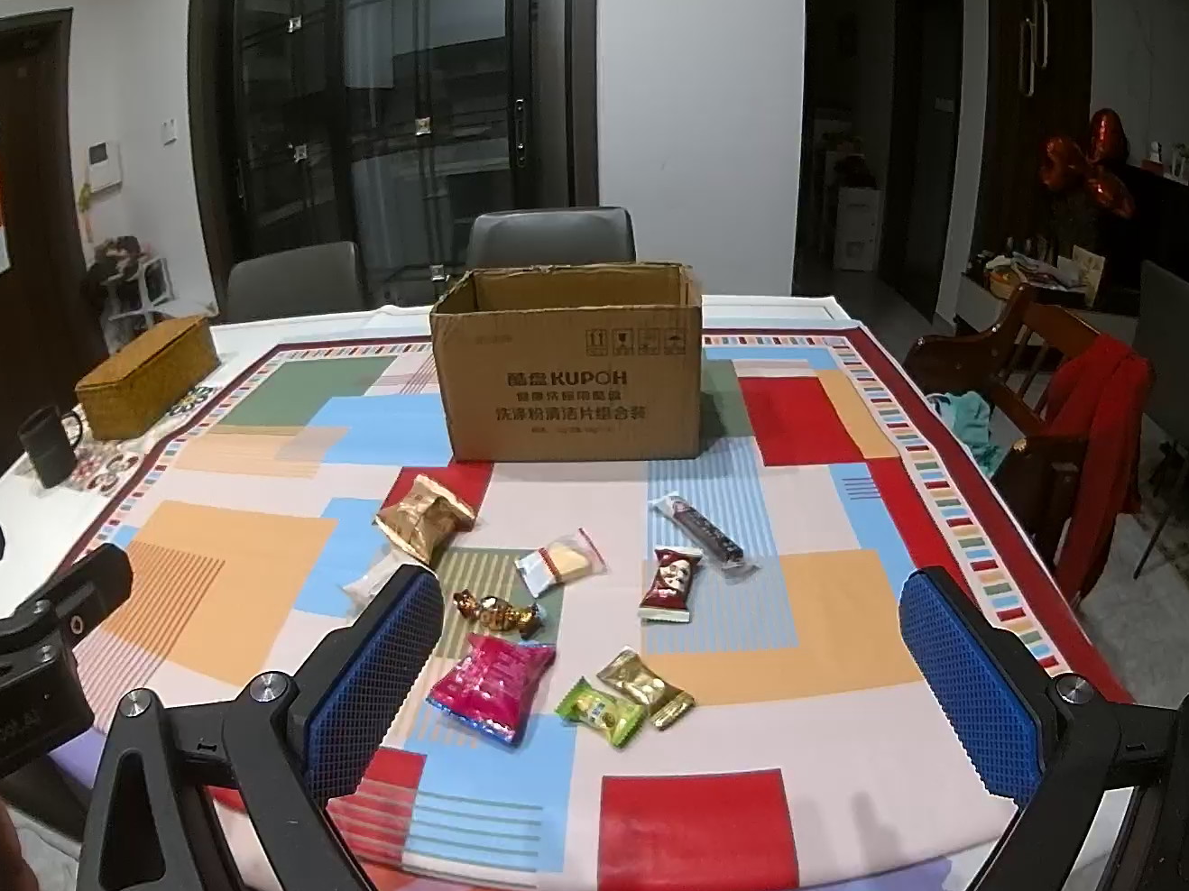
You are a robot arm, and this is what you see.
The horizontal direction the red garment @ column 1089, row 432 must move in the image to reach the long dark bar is left.
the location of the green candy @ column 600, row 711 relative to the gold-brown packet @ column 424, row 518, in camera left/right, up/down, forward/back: 6 in right, 3 in down and 4 in back
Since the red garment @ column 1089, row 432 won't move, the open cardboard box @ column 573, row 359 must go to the right in the image to meet it.
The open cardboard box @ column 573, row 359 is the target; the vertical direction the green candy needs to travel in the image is up.
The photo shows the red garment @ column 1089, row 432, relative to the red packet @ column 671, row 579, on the right.
